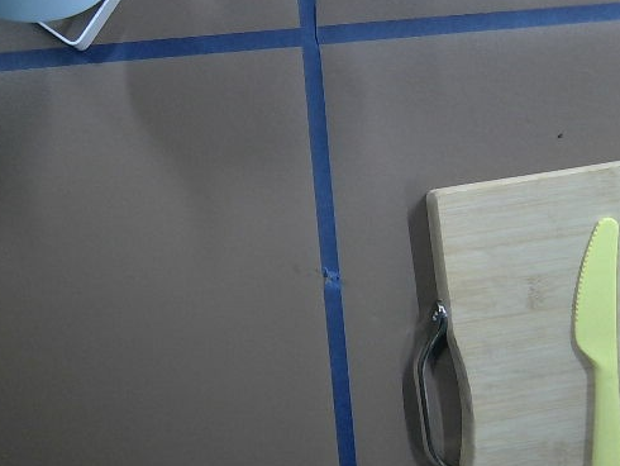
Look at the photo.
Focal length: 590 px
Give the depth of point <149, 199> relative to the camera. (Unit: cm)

approximately 31.1 cm

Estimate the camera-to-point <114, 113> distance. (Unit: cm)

approximately 30.6 cm

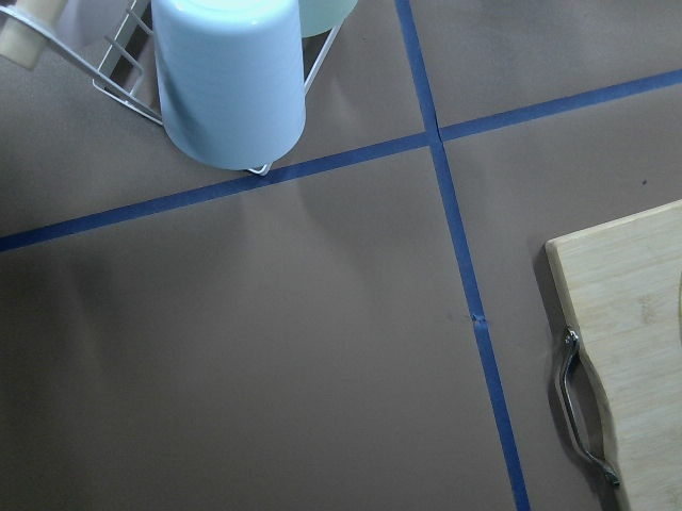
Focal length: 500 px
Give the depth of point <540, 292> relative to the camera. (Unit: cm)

approximately 34.3 cm

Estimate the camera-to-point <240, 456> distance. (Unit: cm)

approximately 34.2 cm

